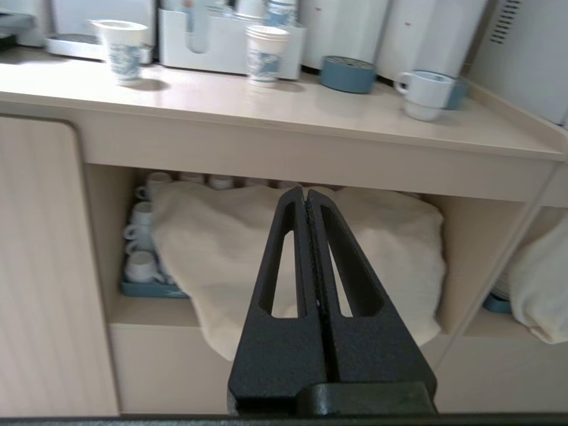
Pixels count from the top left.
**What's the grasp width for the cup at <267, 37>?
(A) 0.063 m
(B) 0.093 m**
A

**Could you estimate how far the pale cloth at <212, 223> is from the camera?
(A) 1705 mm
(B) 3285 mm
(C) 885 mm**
C

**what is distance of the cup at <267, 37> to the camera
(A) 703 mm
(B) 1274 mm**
A

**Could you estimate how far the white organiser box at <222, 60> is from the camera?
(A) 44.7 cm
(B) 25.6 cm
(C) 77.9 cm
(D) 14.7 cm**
C

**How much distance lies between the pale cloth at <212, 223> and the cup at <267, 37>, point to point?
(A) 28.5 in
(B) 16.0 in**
B

